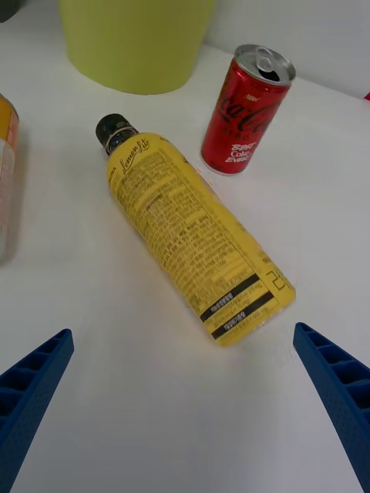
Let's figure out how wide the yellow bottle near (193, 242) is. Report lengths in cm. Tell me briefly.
6.2cm, roughly.
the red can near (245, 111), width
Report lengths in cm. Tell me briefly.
Best guess: 5.0cm.
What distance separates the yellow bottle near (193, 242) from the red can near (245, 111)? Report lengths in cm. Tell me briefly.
About 13.0cm.
